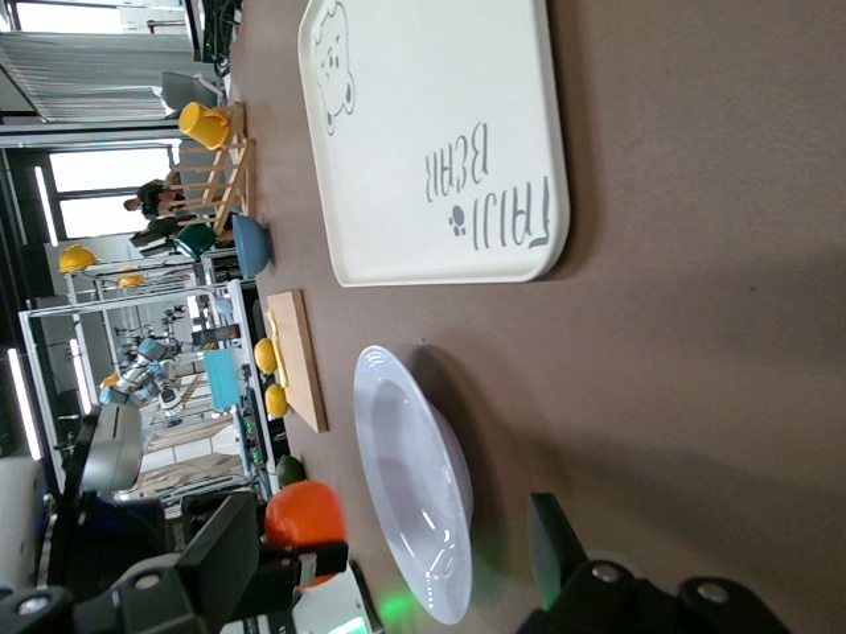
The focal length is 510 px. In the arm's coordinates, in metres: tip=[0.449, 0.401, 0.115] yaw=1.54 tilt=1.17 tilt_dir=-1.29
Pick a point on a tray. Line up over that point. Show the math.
Tray: at (432, 108)
Where the gripper would land: (654, 418)
Gap right in the image: about -0.191 m
Gap up in the image: about 0.114 m
Image right, in the arm's axes = (cos(yaw), sin(yaw)) = (cos(1.54), sin(1.54)) = (0.031, 1.000)
Image up, in the arm's axes = (-sin(yaw), cos(yaw)) = (-1.000, 0.031)
Move = gap right * image right + gap up * image up = -0.191 * (0.031, 1.000) + 0.114 * (-1.000, 0.031) = (-0.120, -0.187) m
Goal = tip + move = (0.449, 0.401) + (-0.120, -0.187) = (0.329, 0.214) m
Distance to move = sqrt((-0.120)^2 + (-0.187)^2) = 0.222 m
Lined up to begin with (within 0.02 m)? 0.222 >= 0.02, so no
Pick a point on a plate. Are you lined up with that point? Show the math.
Plate: at (415, 468)
Where the gripper would land: (654, 418)
Gap right in the image: about -0.213 m
Gap up in the image: about -0.178 m
Image right, in the arm's axes = (cos(yaw), sin(yaw)) = (cos(1.54), sin(1.54)) = (0.031, 1.000)
Image up, in the arm's axes = (-sin(yaw), cos(yaw)) = (-1.000, 0.031)
Move = gap right * image right + gap up * image up = -0.213 * (0.031, 1.000) + (-0.178) * (-1.000, 0.031) = (0.171, -0.219) m
Goal = tip + move = (0.449, 0.401) + (0.171, -0.219) = (0.620, 0.182) m
Distance to move = sqrt(0.171^2 + (-0.219)^2) = 0.278 m
Lined up (within 0.02 m)? 0.278 >= 0.02, so no
